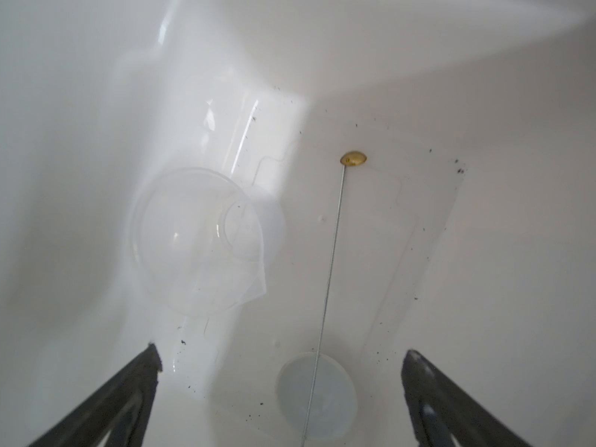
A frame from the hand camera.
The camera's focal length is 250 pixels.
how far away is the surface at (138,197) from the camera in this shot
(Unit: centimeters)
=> 14.1
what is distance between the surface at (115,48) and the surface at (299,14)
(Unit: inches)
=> 3.3
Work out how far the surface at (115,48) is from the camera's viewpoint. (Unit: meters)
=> 0.103
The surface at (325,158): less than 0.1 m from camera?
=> no
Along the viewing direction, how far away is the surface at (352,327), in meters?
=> 0.215
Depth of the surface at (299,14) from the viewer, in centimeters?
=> 11.9
